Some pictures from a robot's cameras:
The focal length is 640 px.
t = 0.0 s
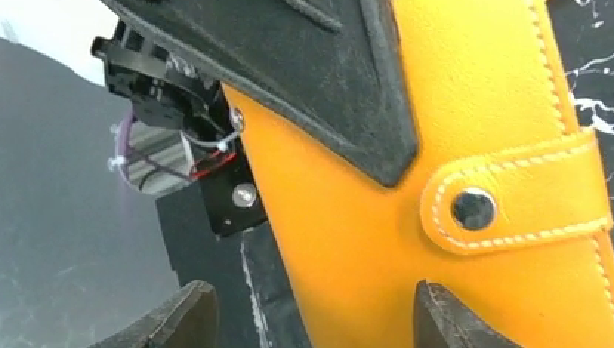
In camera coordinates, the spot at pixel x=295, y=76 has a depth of 0.148 meters.
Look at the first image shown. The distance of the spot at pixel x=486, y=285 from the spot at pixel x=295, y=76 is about 0.065 meters.
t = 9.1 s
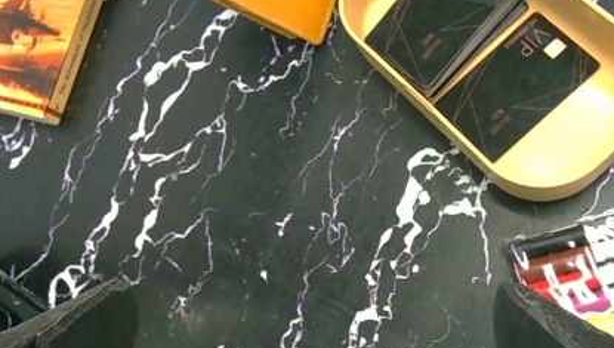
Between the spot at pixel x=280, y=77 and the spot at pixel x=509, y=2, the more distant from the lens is the spot at pixel x=280, y=77.
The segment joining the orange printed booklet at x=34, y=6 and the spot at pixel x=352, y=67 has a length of 0.266 meters.
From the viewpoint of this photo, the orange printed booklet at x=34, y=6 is 0.521 meters away.
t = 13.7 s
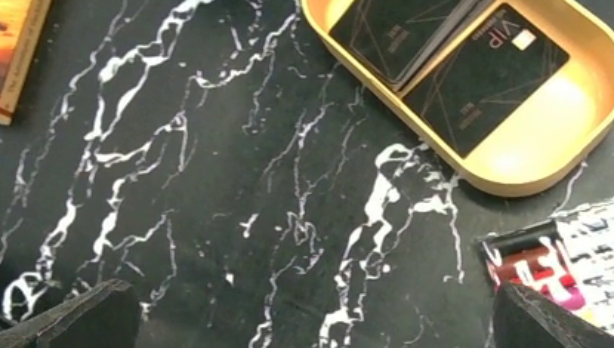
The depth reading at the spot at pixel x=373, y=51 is 0.372 meters.
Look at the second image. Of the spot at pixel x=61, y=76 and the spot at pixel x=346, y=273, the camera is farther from the spot at pixel x=61, y=76.
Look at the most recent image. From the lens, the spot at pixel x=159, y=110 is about 0.445 meters away.
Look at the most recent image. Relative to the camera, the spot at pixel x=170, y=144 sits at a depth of 0.435 meters.
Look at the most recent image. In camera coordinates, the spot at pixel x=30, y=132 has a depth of 0.476 meters.
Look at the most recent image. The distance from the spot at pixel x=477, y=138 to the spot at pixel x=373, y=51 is 0.077 meters.
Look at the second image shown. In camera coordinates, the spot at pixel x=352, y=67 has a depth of 0.429 meters.
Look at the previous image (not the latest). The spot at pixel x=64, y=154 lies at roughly 0.498 meters from the camera.
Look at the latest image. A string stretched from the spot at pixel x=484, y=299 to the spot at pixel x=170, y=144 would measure 0.226 meters.
